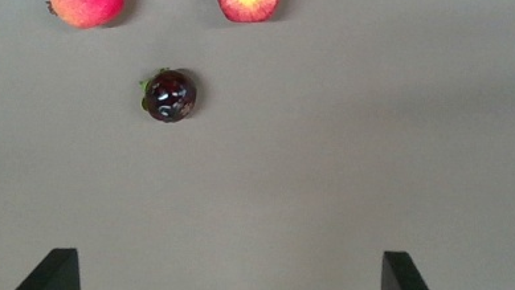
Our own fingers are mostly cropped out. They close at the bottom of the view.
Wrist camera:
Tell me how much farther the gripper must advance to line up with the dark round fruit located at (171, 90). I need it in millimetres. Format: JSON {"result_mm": 420}
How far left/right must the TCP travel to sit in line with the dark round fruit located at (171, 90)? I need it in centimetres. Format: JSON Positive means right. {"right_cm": -9.3}
